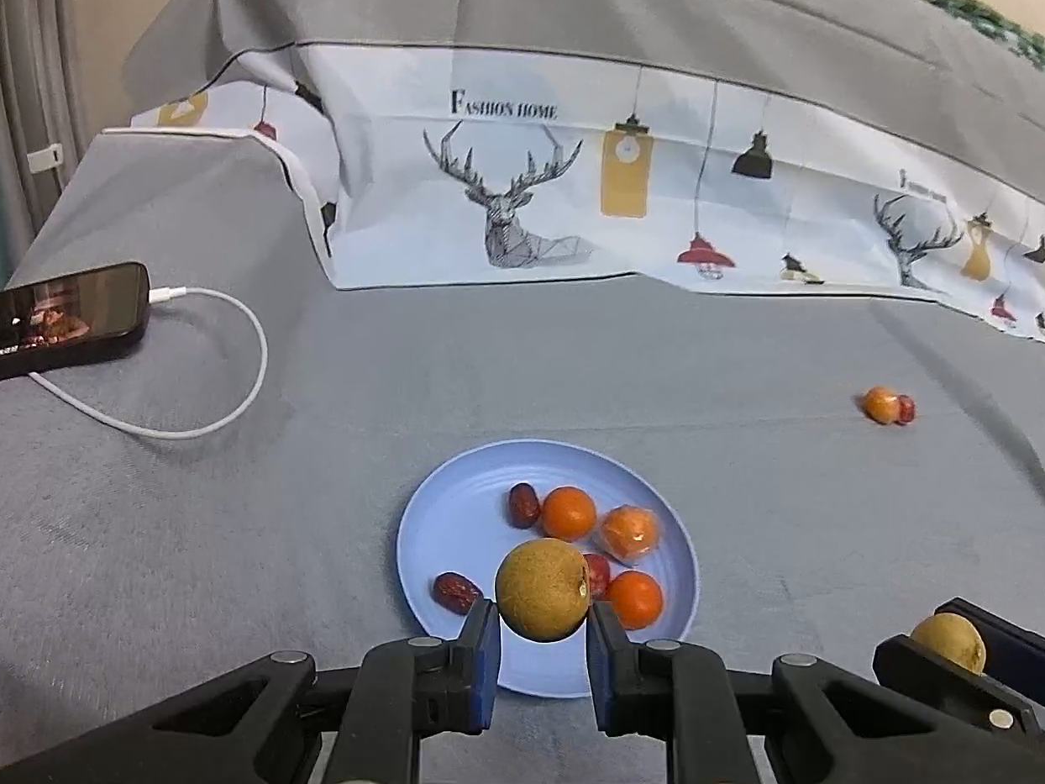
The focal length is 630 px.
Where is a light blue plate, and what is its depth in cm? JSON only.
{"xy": [454, 523], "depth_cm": 41.2}
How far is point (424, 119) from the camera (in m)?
0.60
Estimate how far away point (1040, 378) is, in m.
0.72
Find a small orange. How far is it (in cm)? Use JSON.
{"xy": [566, 512], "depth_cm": 41.1}
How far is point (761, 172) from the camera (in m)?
0.70
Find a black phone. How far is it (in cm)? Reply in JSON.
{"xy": [91, 314], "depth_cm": 25.7}
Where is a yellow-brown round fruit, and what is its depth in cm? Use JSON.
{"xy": [543, 595], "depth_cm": 14.3}
